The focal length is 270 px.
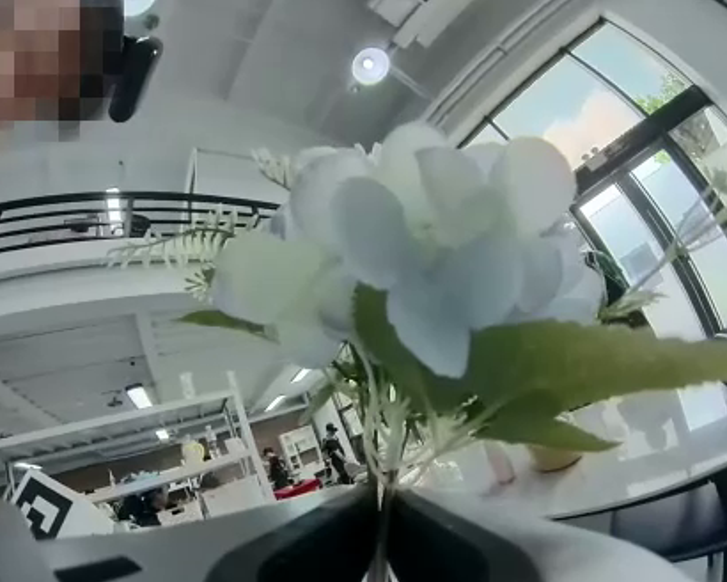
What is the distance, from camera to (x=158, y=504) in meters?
1.248

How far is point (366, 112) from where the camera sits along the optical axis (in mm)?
4392

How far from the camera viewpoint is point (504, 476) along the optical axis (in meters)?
0.491

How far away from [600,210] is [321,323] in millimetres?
3832

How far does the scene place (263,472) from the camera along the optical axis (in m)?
1.385

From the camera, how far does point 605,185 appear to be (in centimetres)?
243.5

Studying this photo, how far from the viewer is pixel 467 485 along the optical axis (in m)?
0.583

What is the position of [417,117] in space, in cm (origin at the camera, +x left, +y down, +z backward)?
(-81.8, -282.8, -410.5)

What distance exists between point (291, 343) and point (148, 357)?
309.5cm

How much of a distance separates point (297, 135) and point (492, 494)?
500.5 cm

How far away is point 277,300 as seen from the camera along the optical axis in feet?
0.301

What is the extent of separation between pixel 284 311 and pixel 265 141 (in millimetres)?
4629

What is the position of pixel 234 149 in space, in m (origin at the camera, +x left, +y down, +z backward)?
(1.774, -2.018, -3.531)

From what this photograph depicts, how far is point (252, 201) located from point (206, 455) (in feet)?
8.369

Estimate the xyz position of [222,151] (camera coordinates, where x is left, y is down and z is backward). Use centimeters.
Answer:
(188.9, -194.4, -339.7)

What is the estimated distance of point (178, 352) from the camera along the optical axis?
270.4 centimetres

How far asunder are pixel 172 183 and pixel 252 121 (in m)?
1.570

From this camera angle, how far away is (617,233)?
2.378 metres
